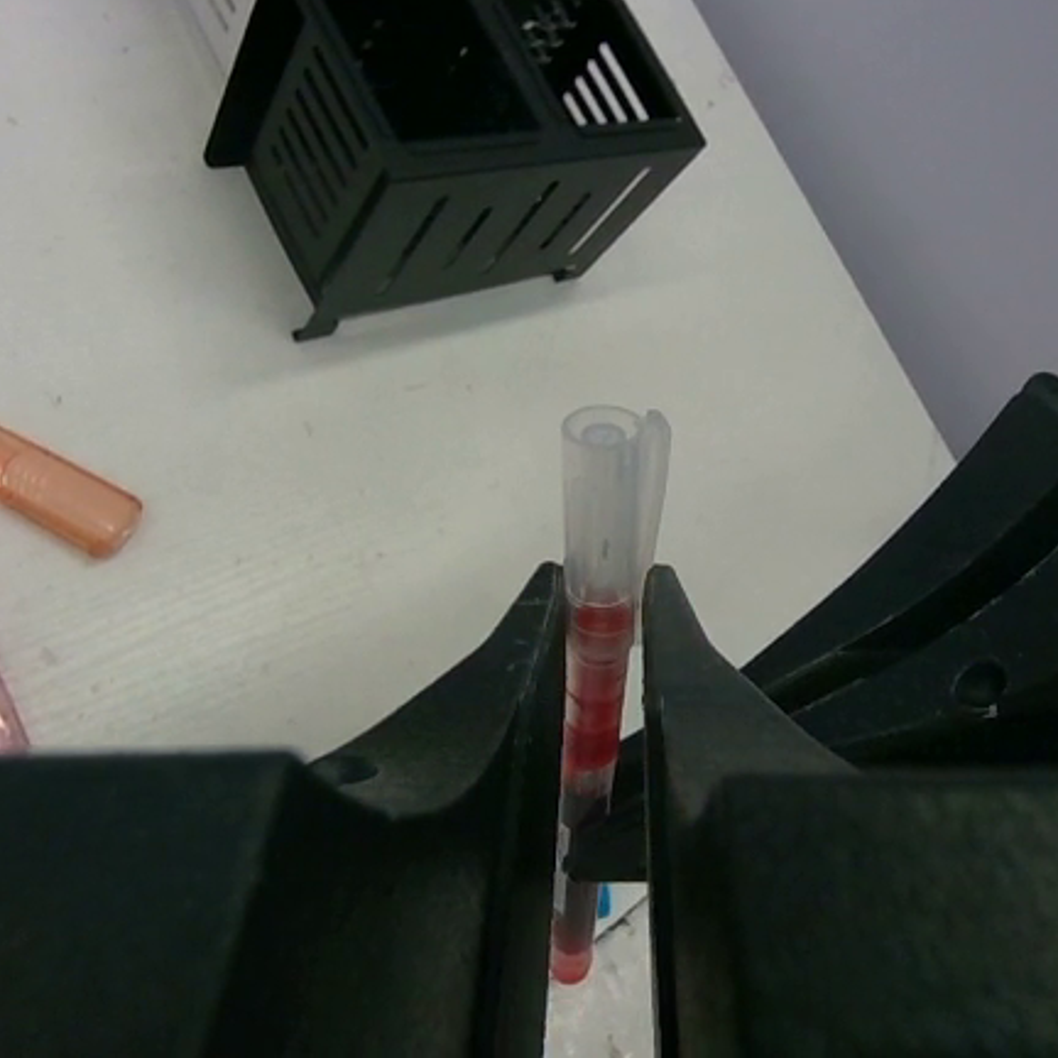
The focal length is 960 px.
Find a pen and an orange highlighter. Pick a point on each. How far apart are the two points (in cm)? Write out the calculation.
Pen: pixel (613, 446), depth ≈ 12.7 cm
Orange highlighter: pixel (62, 495), depth ≈ 36.2 cm
Difference in the image plane ≈ 22.1 cm
Depth difference = 36.2 - 12.7 = 23.5 cm
Total distance = √(difference in the image plane² + depth difference²) = √(22.1² + 23.5²) = 32.3 cm
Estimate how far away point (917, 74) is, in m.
0.719
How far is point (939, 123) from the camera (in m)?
0.717
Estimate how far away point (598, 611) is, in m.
0.145
